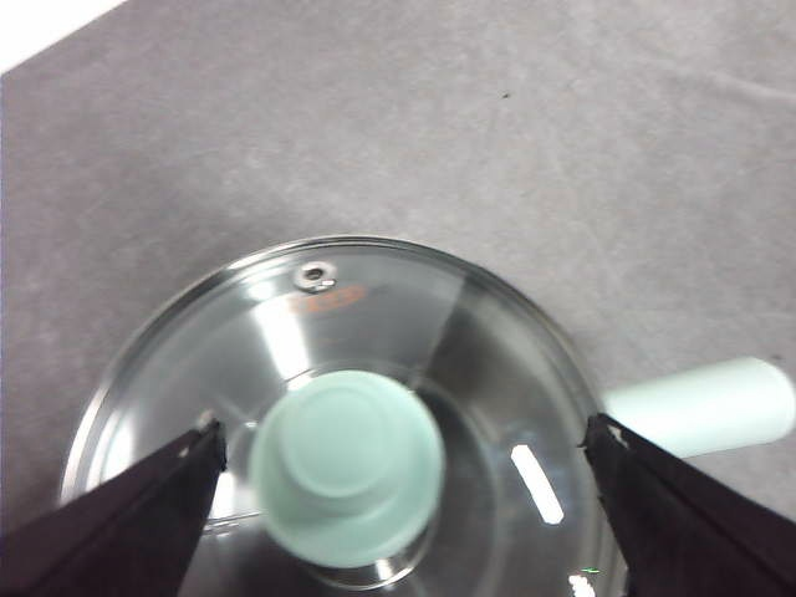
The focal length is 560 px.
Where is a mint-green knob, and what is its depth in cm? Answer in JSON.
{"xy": [346, 460], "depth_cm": 12.6}
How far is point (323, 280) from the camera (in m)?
0.200
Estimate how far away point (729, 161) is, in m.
0.403
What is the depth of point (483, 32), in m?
0.452
